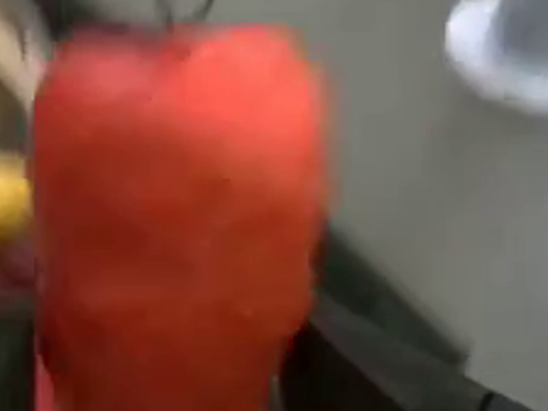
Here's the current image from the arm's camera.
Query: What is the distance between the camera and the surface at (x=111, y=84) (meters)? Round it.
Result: 0.08 m.
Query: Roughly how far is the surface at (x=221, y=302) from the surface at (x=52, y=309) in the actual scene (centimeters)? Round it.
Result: Estimated: 2 cm.
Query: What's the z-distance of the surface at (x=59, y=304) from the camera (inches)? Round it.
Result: Its depth is about 4 in.
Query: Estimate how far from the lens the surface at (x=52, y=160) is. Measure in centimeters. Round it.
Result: Roughly 9 cm from the viewpoint.
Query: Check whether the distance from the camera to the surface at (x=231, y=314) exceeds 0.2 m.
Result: nope
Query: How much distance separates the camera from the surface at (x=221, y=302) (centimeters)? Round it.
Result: It's about 9 cm away.
